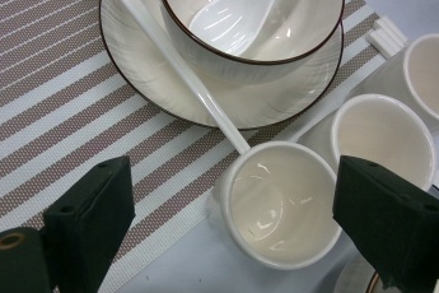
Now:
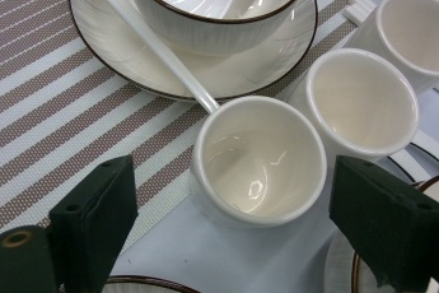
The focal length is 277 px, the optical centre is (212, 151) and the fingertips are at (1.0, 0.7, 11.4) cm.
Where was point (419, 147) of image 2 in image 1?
out of view
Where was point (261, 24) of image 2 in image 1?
[292, 64]
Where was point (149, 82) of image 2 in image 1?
[172, 105]
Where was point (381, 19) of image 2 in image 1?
[408, 65]
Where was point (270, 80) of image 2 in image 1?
[293, 111]
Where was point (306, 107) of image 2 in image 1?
[327, 145]
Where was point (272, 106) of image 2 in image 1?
[299, 152]
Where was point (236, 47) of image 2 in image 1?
[263, 80]
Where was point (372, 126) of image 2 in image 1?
[388, 163]
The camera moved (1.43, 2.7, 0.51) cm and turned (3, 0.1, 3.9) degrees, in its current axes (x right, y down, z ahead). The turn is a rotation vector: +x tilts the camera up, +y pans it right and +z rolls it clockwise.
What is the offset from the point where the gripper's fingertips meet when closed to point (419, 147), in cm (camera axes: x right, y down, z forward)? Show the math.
In image 1: out of view, so can't triangulate
Depth by eye ≈ 20.7 cm
Right of the camera ≈ 15.6 cm
Down from the camera ≈ -0.4 cm
Offset = (right, down, depth) - fingertips = (15.6, -0.4, 20.7) - (1.0, 0.7, 11.4) = (14.6, -1.1, 9.3) cm
If I closed now, would that point be between the fingertips? no
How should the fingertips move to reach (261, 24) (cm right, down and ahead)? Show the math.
In image 1: (292, 64)
Lens distortion: small
Corrected for the turn = (292, 64) rotated by (-3, -0.1, -3.9) degrees = (285, 75)
Shift in y = 75 - 24 = 51 px
Pixels from centre = 75 - 151 = -76 px
Depth = (focal length * move down - pixels from centre * move ahead) / shift = (277 * 2.7 - (-76) * 0.51) / 51 = (747.9 - (-38.76)) / 51 = 786.66 / 51 = 15.4 cm
Right of the camera = (x - centre x) * depth / focal length = (261 - 212) * 15.4 / 277 = 2.7 cm
Down from the camera = (y - centre y) * depth / focal length = (24 - 151) * 15.4 / 277 = -7.1 cm
Offset = (right, down, depth) - fingertips = (2.7, -7.1, 15.4) - (1.0, 0.7, 11.4) = (1.7, -7.8, 4.0) cm
If I closed now, would that point be between the fingertips? no
